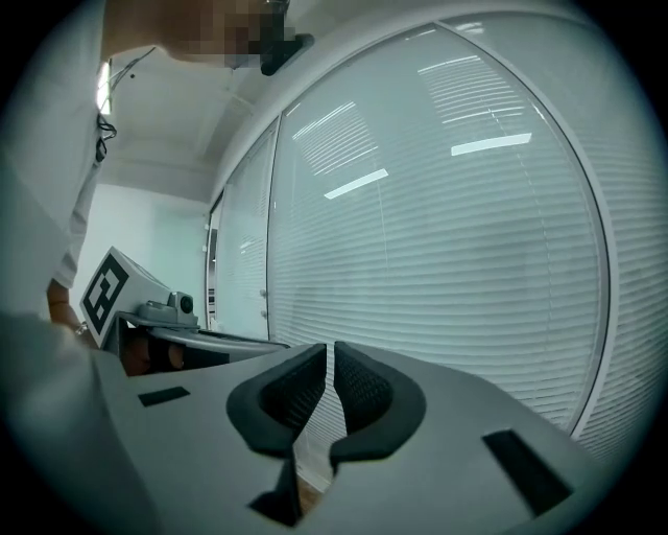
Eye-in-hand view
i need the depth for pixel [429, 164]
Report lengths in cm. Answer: 30.8
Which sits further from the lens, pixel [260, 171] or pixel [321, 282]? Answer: pixel [260, 171]
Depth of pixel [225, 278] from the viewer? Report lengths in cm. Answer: 110.7
